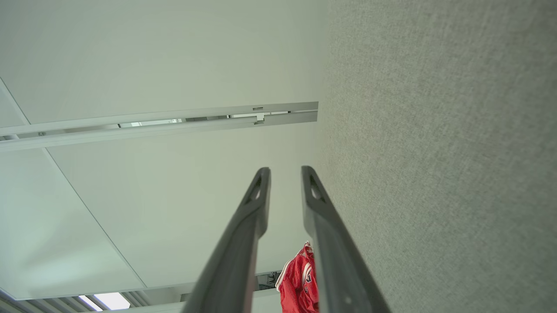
Input: Which is the closer of the two, the spot at (x=179, y=43) or the spot at (x=379, y=154)? Reply in plain English.
Output: In this photo, of the spot at (x=179, y=43) and the spot at (x=379, y=154), the one closer to the camera is the spot at (x=379, y=154).
Input: For this image, determine the depth of the spot at (x=267, y=261). (Unit: centimetres) Reply in plain English.
Output: From the lens, the spot at (x=267, y=261) is about 123.5 centimeters away.
Input: checking depth order, the spot at (x=285, y=148) or the spot at (x=444, y=280) nearer the camera? Reply in plain English.
Output: In the comparison between the spot at (x=285, y=148) and the spot at (x=444, y=280), the closer to the camera is the spot at (x=444, y=280).
Input: What's the distance to the spot at (x=239, y=181) from the camera position? (Unit: centimetres) Reply in plain English.
Output: Measured from the camera, the spot at (x=239, y=181) is 91.5 centimeters away.
